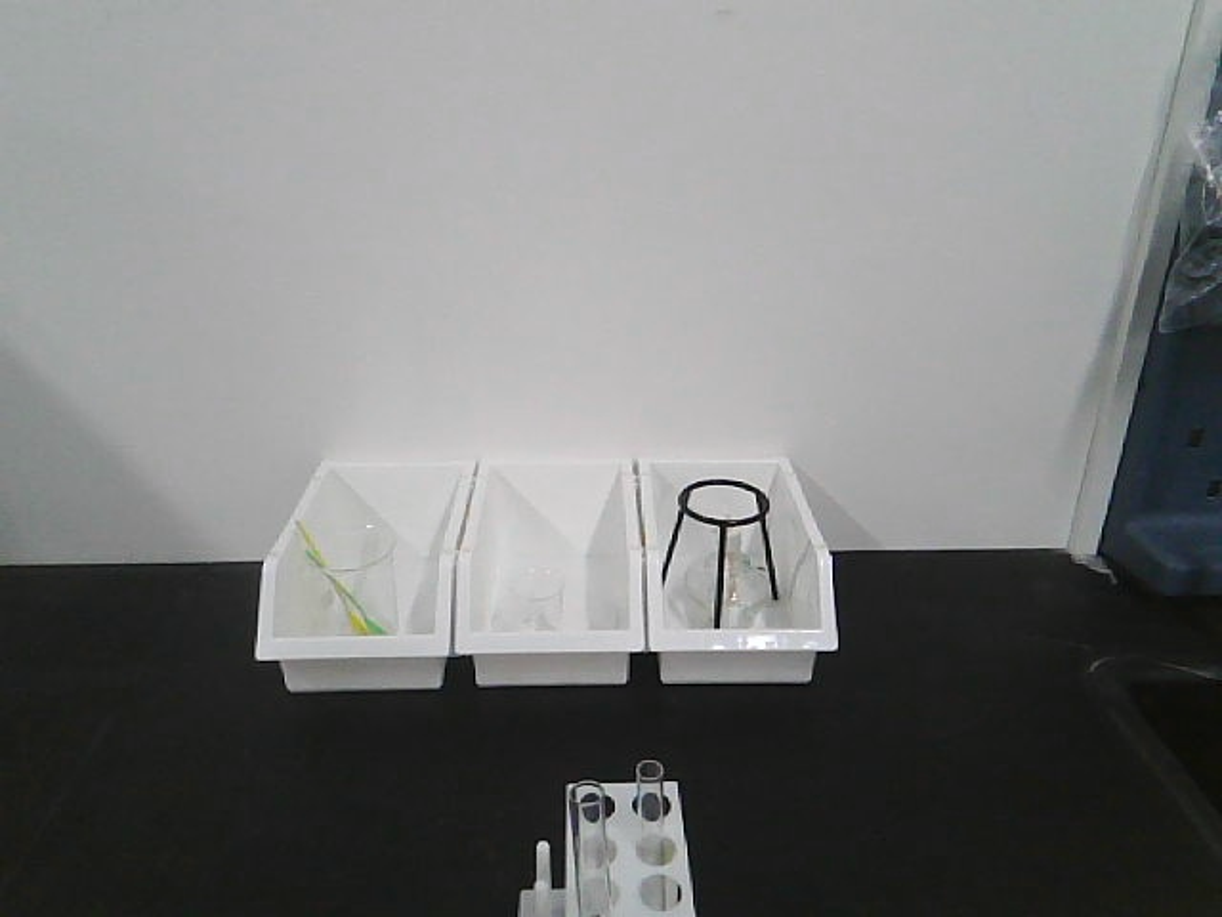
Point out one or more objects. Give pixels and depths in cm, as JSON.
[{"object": "large clear glass beaker", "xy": [358, 564], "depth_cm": 95.7}, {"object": "yellow green stirring rod", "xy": [361, 619], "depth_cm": 86.0}, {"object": "blue grey pegboard drying rack", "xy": [1163, 514], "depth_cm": 95.6}, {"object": "small clear glass beaker", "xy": [541, 589], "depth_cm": 92.0}]
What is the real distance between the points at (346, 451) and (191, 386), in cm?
16.0
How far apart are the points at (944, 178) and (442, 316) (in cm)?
47.7
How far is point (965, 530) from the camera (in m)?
1.004
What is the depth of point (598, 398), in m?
0.925
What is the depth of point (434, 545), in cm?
96.8
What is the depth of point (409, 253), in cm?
86.1
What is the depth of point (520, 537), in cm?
97.2
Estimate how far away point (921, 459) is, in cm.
96.5
